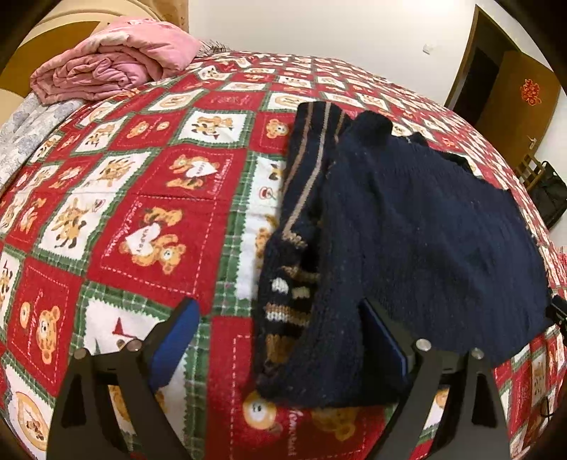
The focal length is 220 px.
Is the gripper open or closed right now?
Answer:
The gripper is open, with its jaws spread apart.
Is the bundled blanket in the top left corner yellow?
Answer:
No, the bundled blanket in the top left corner is pink.
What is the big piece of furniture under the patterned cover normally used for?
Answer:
Sleeping and resting
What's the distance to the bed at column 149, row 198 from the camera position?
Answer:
It's about 15.0 centimeters away.
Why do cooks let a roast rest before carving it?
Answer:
So it keeps its juices
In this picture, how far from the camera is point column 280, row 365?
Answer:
Somewhere near 8.8 centimeters.
